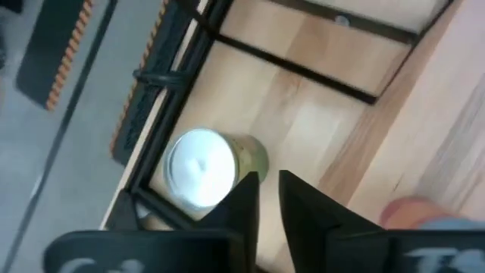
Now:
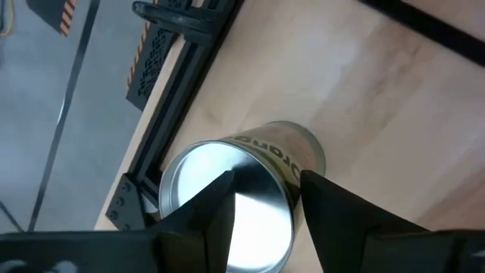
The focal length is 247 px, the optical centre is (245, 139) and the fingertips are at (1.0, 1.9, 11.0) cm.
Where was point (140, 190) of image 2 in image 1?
[135, 200]
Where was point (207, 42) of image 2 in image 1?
[181, 91]
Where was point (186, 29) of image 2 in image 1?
[167, 83]
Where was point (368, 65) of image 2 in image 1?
[275, 94]
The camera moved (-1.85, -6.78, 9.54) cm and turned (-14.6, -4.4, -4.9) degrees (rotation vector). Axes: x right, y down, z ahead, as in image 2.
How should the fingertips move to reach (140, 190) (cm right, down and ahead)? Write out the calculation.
In image 1: (135, 200)
Lens distortion: small
Without the rotation = (135, 200) rotated by (14.6, 4.4, 4.9) degrees = (158, 127)
Parallax in y = 127 - 190 = -63 px
Pixels from centre = 127 - 139 = -12 px
Depth = (focal length * move down - pixels from centre * move ahead) / parallax = (247 * (-6.78) - (-12) * 9.54) / (-63) = (-1674.66 - (-114.48)) / (-63) = -1560.18 / (-63) = 24.8 cm
Right of the camera = (x - centre x) * depth / focal length = (140 - 245) * 24.8 / 247 = -10.5 cm
Down from the camera = (y - centre y) * depth / focal length = (190 - 139) * 24.8 / 247 = 5.1 cm
From the fingertips = (right, down, depth) - fingertips = (-10.5, 5.1, 24.8) - (1.0, 1.9, 11.0) = (-11.5, 3.2, 13.8) cm
Would closing now pinch that exact spot? no
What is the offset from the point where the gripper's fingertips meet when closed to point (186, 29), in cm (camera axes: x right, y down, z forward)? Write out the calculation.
In image 1: (167, 83)
Lens distortion: small
Without the rotation = (167, 83) rotated by (14.6, 4.4, 4.9) degrees = (189, 7)
Parallax in y = 7 - 29 = -22 px
Pixels from centre = 7 - 139 = -132 px
Depth = (focal length * move down - pixels from centre * move ahead) / parallax = (247 * (-6.78) - (-132) * 9.54) / (-22) = (-1674.66 - (-1259.28)) / (-22) = -415.38 / (-22) = 18.9 cm
Right of the camera = (x - centre x) * depth / focal length = (186 - 245) * 18.9 / 247 = -4.5 cm
Down from the camera = (y - centre y) * depth / focal length = (29 - 139) * 18.9 / 247 = -8.4 cm
From the fingertips = (right, down, depth) - fingertips = (-4.5, -8.4, 18.9) - (1.0, 1.9, 11.0) = (-5.5, -10.3, 7.9) cm
Would closing now pinch that exact spot? no
